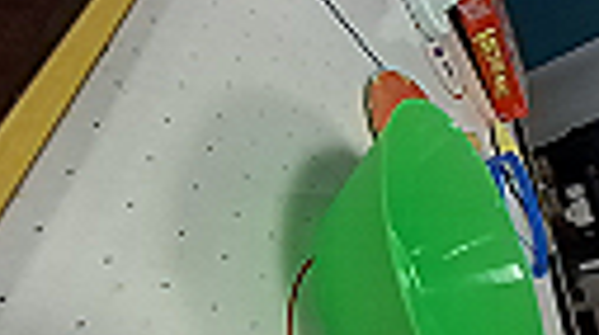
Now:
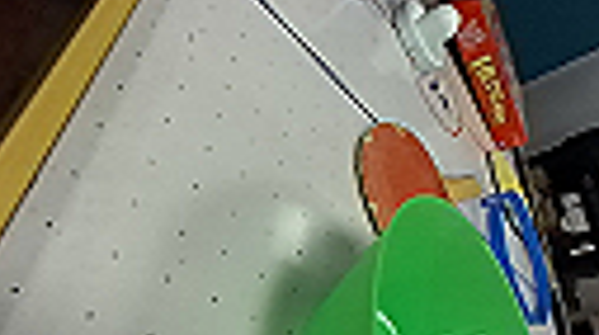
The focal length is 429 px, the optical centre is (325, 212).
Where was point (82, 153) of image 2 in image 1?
[140, 37]
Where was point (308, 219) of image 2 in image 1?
[322, 135]
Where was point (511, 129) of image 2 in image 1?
[512, 101]
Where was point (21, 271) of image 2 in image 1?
[99, 114]
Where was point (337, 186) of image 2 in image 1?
[348, 115]
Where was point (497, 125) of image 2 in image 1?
[499, 96]
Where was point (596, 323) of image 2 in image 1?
out of view
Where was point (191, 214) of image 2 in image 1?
[226, 105]
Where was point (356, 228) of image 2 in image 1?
[365, 153]
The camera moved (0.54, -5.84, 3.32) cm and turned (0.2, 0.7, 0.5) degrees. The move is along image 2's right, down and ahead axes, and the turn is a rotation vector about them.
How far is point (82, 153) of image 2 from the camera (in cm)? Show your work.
In image 1: (140, 37)
Lens distortion: small
Corrected for the turn = (140, 37) rotated by (-0.2, -0.7, -0.5) degrees = (132, 39)
Disparity in y = 39 − 153 = -114 px
Pixels from centre = 39 − 212 = -173 px
Depth = (focal length × move down − pixels from centre × move ahead) / disparity = (429 × (-5.84) − (-173) × 3.32) / (-114) = (-2505.36 − (-574.36)) / (-114) = -1931 / (-114) = 16.9 cm
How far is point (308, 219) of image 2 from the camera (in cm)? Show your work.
In image 1: (322, 135)
Lens distortion: small
Corrected for the turn = (322, 135) rotated by (-0.2, -0.7, -0.5) degrees = (316, 137)
Disparity in y = 137 − 219 = -82 px
Pixels from centre = 137 − 212 = -75 px
Depth = (focal length × move down − pixels from centre × move ahead) / disparity = (429 × (-5.84) − (-75) × 3.32) / (-82) = (-2505.36 − (-249)) / (-82) = -2256.36 / (-82) = 27.5 cm
